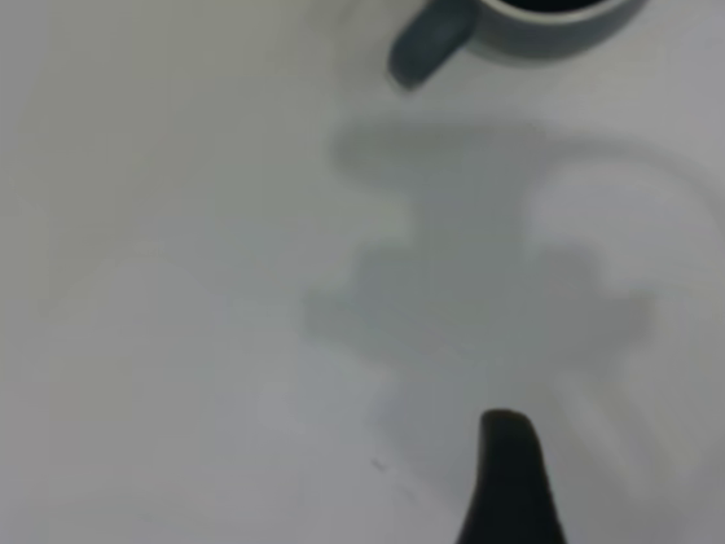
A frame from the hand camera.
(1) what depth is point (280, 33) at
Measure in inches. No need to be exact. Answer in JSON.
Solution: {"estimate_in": 15}
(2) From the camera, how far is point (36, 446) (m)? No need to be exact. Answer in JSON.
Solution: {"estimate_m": 0.46}
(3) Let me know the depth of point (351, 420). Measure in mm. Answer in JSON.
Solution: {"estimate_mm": 420}
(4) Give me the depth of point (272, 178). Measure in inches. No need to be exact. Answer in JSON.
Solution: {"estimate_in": 16}
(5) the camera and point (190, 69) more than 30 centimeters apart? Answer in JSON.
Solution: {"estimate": true}
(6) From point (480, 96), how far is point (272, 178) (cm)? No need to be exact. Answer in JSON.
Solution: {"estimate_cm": 11}
